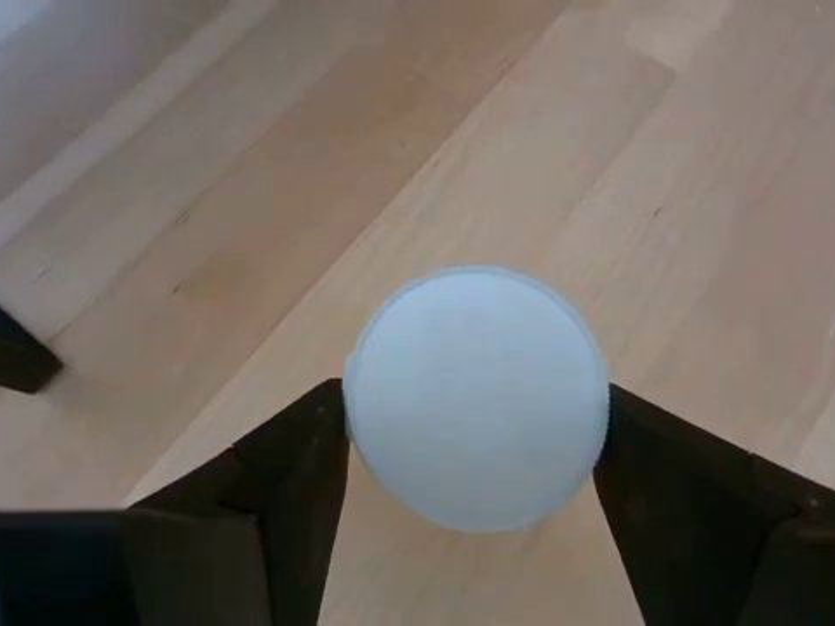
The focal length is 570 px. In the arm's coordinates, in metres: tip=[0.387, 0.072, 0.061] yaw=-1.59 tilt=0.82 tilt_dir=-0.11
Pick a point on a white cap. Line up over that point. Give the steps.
White cap: pixel (376, 456)
Where the gripper would land: (469, 417)
Offset right in the image ≈ -0.018 m
Offset up in the image ≈ -0.010 m
Image right, in the arm's axes = (cos(yaw), sin(yaw)) = (cos(-1.59), sin(-1.59)) = (-0.019, -1.000)
Image up, in the arm's axes = (-sin(yaw), cos(yaw)) = (1.000, -0.019)
Move = offset right · image right + offset up · image up = -0.018 · (-0.019, -1.000) + (-0.010) · (1.000, -0.019) = (-0.010, 0.018) m
Target = tip + move = (0.387, 0.072) + (-0.010, 0.018) = (0.377, 0.090) m
Length of the move = √((-0.010)² + 0.018²) = 0.021 m
Lined up to begin with (within 0.02 m)? 0.021 ≥ 0.02, so no
